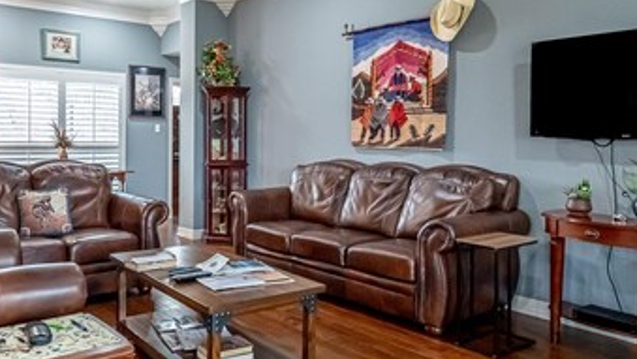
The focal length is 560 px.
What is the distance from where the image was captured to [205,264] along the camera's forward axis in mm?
2907

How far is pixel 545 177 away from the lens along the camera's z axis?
4.04 meters

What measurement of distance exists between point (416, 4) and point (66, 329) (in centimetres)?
378

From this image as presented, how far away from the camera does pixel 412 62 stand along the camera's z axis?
466 centimetres

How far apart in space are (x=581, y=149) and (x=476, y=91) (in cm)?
83

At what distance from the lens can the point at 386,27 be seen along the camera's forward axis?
4793 mm

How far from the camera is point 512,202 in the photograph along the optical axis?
4.04 meters

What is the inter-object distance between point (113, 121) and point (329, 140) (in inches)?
129

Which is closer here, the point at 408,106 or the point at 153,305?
the point at 153,305

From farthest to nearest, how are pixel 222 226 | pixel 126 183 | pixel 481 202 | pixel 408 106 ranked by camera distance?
pixel 126 183, pixel 222 226, pixel 408 106, pixel 481 202

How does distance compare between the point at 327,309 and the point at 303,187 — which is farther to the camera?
the point at 303,187

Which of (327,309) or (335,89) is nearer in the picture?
(327,309)

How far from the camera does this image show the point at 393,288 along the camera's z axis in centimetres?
370

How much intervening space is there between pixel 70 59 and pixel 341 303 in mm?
4686

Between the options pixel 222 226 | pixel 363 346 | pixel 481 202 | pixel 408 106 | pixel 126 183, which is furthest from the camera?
pixel 126 183

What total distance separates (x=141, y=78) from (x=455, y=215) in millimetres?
4957

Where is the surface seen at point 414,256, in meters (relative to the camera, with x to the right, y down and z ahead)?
(0.55, 0.46, 3.60)

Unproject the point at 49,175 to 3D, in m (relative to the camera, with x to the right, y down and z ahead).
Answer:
(-2.15, -0.02, 4.23)

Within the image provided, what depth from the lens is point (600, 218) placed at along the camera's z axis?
11.5 ft

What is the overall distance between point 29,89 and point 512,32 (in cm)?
523

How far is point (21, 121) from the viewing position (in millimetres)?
6229

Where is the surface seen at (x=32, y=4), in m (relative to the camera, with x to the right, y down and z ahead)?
(-3.42, -2.10, 6.18)

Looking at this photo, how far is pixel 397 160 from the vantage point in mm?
4900
